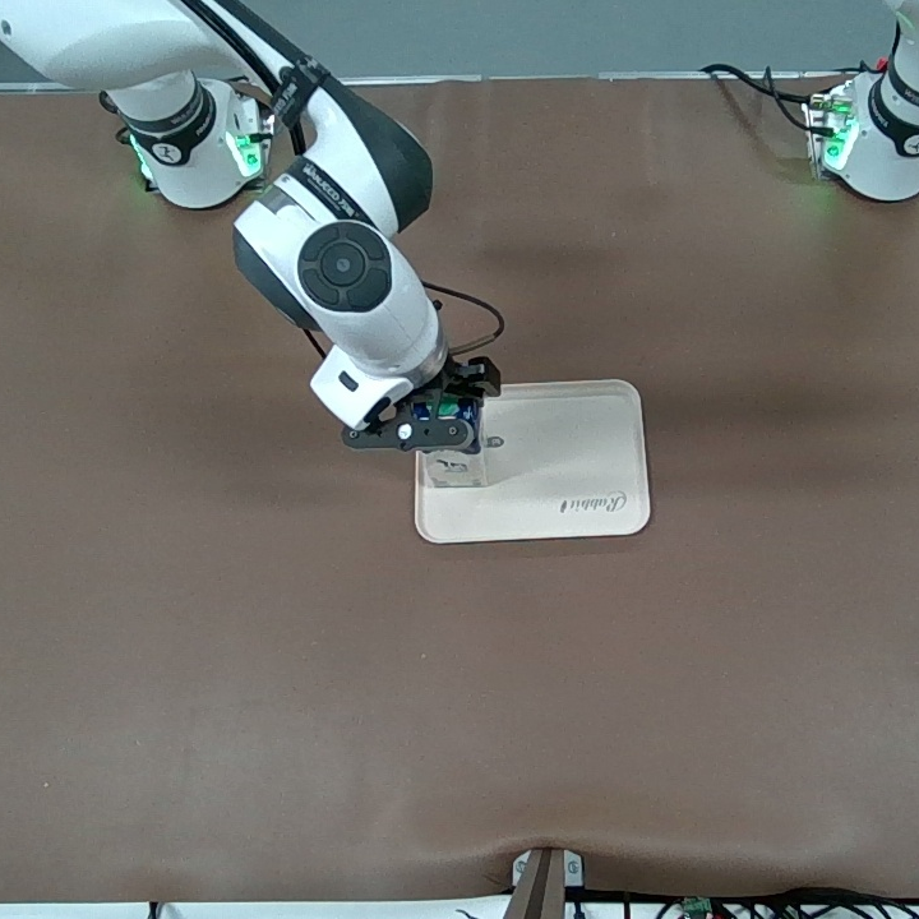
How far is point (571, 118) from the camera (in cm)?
132.5
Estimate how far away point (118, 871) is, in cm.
96.5
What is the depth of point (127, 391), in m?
1.180
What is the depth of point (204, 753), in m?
1.007
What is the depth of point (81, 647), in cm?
105.6
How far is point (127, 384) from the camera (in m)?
1.185
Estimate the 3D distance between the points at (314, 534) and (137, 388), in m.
0.343
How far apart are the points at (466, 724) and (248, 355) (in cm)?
59.8
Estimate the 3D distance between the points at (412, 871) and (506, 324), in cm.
71.0
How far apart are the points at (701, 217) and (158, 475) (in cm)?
86.0
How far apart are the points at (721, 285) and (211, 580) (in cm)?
81.3
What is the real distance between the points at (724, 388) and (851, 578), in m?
0.302
